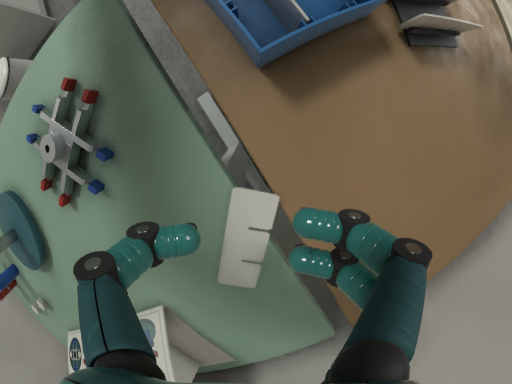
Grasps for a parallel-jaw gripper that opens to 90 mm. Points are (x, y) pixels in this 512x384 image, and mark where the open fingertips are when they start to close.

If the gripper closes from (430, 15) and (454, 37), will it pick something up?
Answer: No

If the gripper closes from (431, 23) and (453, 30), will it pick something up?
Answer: No

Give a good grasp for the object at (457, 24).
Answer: [[445, 14], [463, 42]]

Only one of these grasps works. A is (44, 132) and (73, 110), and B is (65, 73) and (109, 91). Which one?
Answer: A

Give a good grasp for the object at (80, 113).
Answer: [[46, 129], [86, 157]]

